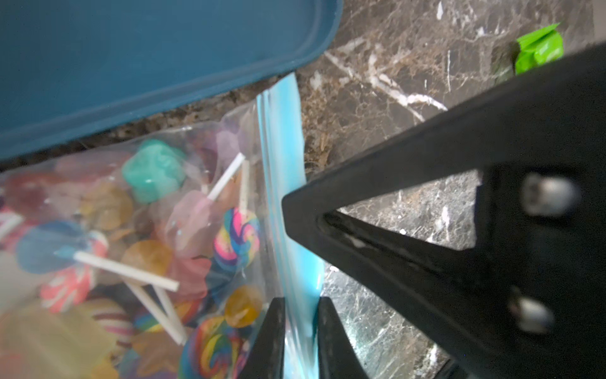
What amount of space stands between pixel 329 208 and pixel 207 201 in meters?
0.051

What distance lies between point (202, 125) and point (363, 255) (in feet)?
0.272

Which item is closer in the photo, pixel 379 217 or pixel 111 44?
pixel 111 44

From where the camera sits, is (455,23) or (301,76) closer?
(301,76)

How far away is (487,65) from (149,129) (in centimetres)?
24.4

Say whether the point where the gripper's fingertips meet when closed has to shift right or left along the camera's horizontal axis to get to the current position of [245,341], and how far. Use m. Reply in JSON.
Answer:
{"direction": "left", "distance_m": 0.022}

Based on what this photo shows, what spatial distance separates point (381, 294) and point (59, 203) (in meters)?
0.104

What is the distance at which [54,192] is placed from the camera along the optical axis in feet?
0.225

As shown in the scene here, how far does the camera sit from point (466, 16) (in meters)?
0.160

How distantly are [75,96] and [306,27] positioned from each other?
0.101 metres

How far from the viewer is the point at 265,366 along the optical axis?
61mm

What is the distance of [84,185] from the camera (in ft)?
0.234

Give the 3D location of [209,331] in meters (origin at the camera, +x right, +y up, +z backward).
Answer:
(-0.035, -0.050, -0.081)

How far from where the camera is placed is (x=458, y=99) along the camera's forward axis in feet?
0.538

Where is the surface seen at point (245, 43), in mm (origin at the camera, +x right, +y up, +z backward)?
(-25, 63, -97)

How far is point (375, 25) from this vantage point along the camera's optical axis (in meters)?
0.129

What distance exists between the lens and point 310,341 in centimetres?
8.7

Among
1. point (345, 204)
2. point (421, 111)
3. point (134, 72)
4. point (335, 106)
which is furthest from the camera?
point (421, 111)

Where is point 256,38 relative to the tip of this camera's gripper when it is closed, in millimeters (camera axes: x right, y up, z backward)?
(-20, 117, -4)

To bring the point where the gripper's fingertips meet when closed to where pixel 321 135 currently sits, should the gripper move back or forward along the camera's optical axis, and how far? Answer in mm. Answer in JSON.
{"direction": "forward", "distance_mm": 26}

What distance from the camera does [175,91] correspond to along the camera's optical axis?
0.088 metres

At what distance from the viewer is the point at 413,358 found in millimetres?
170

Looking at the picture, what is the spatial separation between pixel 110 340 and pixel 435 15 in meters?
0.239

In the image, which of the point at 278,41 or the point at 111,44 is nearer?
the point at 111,44

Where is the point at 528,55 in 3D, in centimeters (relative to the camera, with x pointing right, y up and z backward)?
(18.8, 10.3, -17.4)

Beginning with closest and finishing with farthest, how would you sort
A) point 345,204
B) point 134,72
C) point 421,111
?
point 345,204, point 134,72, point 421,111

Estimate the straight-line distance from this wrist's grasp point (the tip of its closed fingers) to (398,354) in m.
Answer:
0.122
